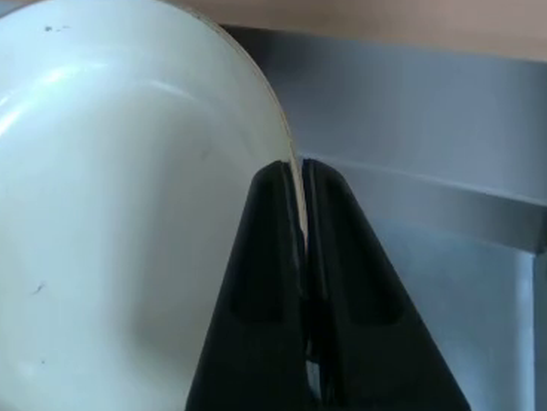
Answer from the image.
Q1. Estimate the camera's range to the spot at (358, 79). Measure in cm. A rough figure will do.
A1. 55

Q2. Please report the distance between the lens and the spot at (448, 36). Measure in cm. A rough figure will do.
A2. 15

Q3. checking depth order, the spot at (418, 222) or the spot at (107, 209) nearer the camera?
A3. spot at (107, 209)

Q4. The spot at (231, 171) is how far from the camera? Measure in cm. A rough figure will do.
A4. 14

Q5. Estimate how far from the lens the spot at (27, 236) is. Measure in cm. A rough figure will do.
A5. 15

